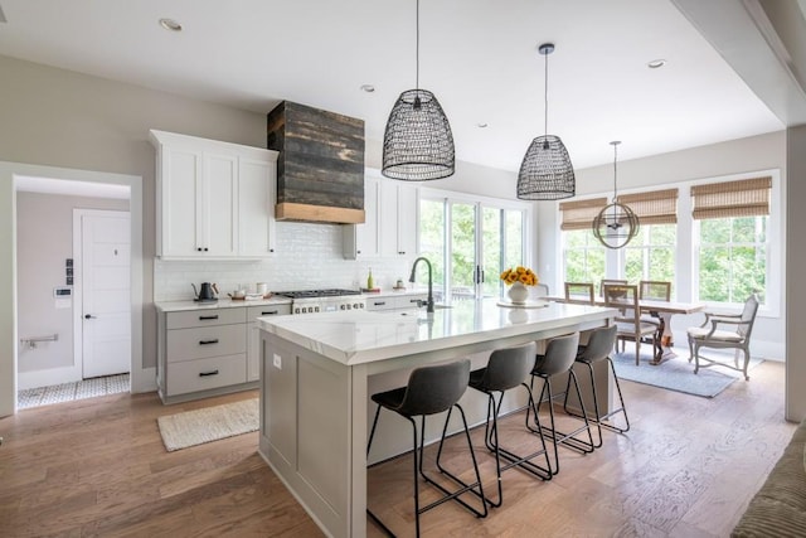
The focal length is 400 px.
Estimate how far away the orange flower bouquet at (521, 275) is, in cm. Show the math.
Edge pixels: (500, 275), (538, 277)
Physical size: about 31.5 cm
Size in the image = sqrt((538 - 500)^2 + (277 - 275)^2) = 38 px
Depth = focal length * physical size / size in the image = 400 * 31.5 / 38 = 331.6 cm
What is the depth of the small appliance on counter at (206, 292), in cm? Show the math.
Edge pixels: (193, 292), (219, 292)
Physical size: about 25.6 cm
Size in the image = 219 - 193 = 26 px
Depth = focal length * physical size / size in the image = 400 * 25.6 / 26 = 393.8 cm
